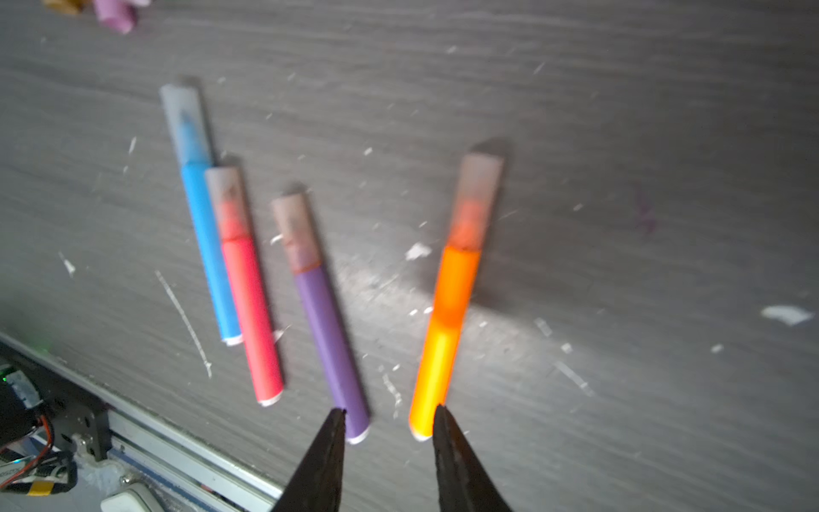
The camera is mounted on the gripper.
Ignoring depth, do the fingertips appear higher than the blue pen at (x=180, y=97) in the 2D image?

No.

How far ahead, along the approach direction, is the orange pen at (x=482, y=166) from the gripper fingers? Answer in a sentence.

Depth-wise, along the approach, the orange pen at (x=482, y=166) lies in front of the fingers by 5.5 cm.

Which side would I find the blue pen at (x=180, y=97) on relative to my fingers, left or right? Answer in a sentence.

The side of the gripper that the blue pen at (x=180, y=97) is on is the left.

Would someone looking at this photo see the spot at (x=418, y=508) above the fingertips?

No.

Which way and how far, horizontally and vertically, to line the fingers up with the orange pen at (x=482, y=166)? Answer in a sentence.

You point straight at the orange pen at (x=482, y=166) after moving 3.7 cm right and 6.7 cm up.

